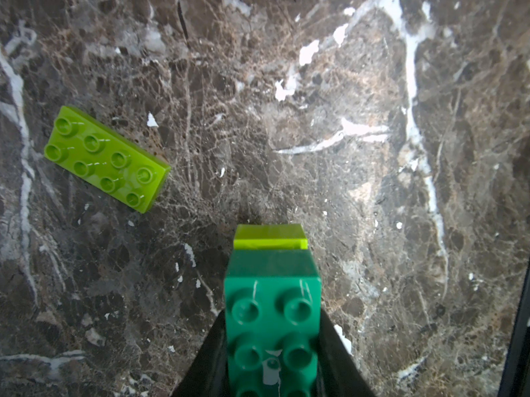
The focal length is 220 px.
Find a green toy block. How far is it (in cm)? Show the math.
Pixel: (85, 146)
Endpoints: (90, 183), (119, 134)
Size in pixels = √((119 − 90)² + (183 − 134)²) = 57 px
True size ≈ 3.3 cm
Distance = focal length × true size / size in pixels = 220 × 3.3 / 57 = 12.7 cm
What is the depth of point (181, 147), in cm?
14.0
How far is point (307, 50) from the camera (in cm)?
12.8
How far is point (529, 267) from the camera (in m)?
0.167
